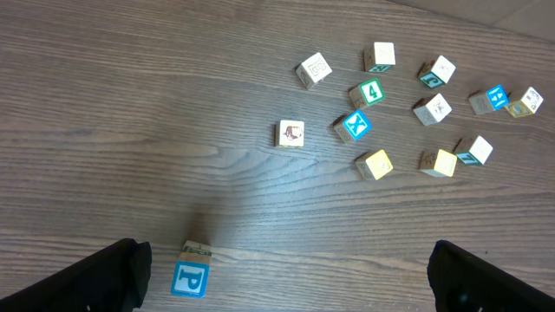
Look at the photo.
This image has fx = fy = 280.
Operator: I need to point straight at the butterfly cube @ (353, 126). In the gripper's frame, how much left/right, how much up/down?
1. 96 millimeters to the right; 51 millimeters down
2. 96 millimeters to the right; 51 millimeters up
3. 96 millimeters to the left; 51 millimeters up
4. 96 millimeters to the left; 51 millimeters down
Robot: 1
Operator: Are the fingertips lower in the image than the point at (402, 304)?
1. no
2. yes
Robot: 1
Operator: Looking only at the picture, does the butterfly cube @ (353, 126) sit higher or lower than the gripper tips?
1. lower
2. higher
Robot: 2
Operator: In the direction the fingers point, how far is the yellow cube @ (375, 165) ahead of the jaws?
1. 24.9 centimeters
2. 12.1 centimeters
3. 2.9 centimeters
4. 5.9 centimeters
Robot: 1
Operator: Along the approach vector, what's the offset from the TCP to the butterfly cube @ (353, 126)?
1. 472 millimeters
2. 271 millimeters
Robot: 2
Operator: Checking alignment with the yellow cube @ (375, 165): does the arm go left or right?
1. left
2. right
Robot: 2
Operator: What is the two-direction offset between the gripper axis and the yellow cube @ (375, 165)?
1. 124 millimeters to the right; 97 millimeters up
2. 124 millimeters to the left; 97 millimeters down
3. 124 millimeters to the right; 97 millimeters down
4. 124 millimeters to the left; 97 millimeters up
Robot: 3
